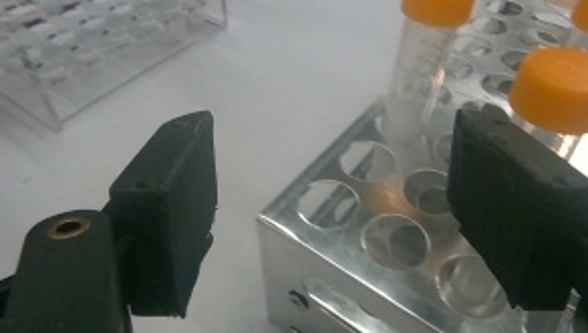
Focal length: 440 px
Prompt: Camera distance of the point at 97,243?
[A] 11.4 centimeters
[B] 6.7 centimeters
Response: [B] 6.7 centimeters

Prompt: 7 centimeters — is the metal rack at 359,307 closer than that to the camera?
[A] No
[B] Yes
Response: [A] No

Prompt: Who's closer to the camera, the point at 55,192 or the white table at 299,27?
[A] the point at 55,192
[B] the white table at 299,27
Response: [A] the point at 55,192

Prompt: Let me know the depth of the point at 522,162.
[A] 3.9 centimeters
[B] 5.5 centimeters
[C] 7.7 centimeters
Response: [C] 7.7 centimeters

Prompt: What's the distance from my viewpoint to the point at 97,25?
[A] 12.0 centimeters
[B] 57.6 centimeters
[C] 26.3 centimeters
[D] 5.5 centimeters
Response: [C] 26.3 centimeters

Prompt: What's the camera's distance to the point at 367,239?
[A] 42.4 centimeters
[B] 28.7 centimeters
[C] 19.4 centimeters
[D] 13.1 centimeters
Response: [D] 13.1 centimeters

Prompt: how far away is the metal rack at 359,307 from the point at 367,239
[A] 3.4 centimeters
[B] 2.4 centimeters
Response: [B] 2.4 centimeters

